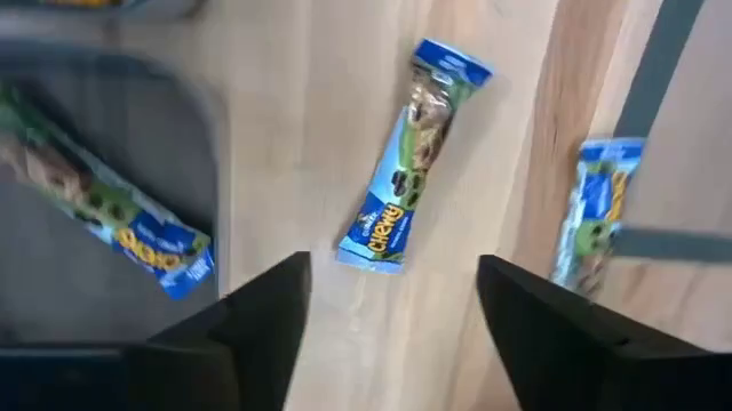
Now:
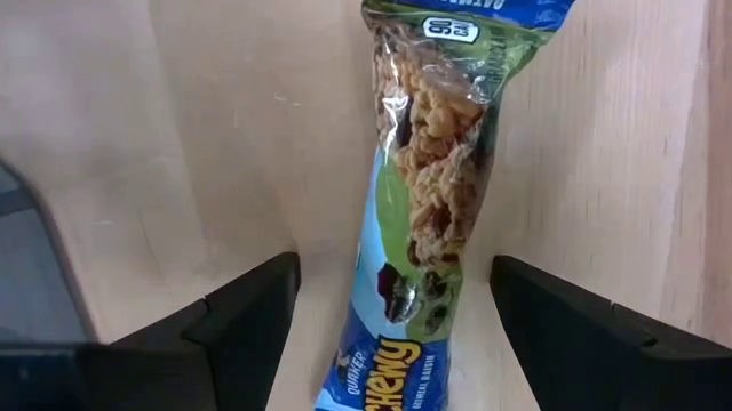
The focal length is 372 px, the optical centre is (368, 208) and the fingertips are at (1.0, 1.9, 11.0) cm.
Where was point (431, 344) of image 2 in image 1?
[408, 211]
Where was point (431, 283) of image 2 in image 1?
[415, 182]
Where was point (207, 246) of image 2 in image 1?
[302, 155]
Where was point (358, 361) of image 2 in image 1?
[373, 217]
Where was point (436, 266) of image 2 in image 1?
[419, 173]
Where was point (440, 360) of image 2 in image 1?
[409, 221]
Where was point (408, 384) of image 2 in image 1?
[393, 231]
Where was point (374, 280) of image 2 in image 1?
[390, 177]
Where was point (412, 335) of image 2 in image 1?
[402, 204]
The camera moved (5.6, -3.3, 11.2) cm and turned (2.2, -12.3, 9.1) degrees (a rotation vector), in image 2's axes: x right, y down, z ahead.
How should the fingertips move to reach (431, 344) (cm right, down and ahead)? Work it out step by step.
Same point in image 1: (408, 211)
Lens distortion: small
Corrected for the turn = (408, 211) rotated by (-2.2, 12.3, -9.1) degrees = (493, 213)
Parallax in y = 213 - 344 = -131 px
Pixels from centre = 213 - 208 = 5 px
Depth = (focal length * move down - pixels from centre * move ahead) / parallax = (372 * (-3.3) - 5 * 11.2) / (-131) = (-1227.6 - 56) / (-131) = -1283.6 / (-131) = 9.8 cm
Right of the camera = (x - centre x) * depth / focal length = (431 - 368) * 9.8 / 372 = 1.7 cm
Down from the camera = (y - centre y) * depth / focal length = (344 - 208) * 9.8 / 372 = 3.6 cm
From the fingertips = (right, down, depth) - fingertips = (1.7, 3.6, 9.8) - (1.0, 1.9, 11.0) = (0.7, 1.7, -1.2) cm
Between the fingers? maybe
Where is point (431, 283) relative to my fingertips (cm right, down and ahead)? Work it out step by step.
Same point in image 1: (415, 182)
Lens distortion: small
Corrected for the turn = (415, 182) rotated by (-2.2, 12.3, -9.1) degrees = (495, 181)
Parallax in y = 181 - 283 = -102 px
Pixels from centre = 181 - 208 = -27 px
Depth = (focal length * move down - pixels from centre * move ahead) / parallax = (372 * (-3.3) - (-27) * 11.2) / (-102) = (-1227.6 - (-302.4)) / (-102) = -925.2 / (-102) = 9.1 cm
Right of the camera = (x - centre x) * depth / focal length = (431 - 368) * 9.1 / 372 = 1.5 cm
Down from the camera = (y - centre y) * depth / focal length = (283 - 208) * 9.1 / 372 = 1.8 cm
From the fingertips = (right, down, depth) - fingertips = (1.5, 1.8, 9.1) - (1.0, 1.9, 11.0) = (0.5, -0.1, -1.9) cm
Between the fingers? yes
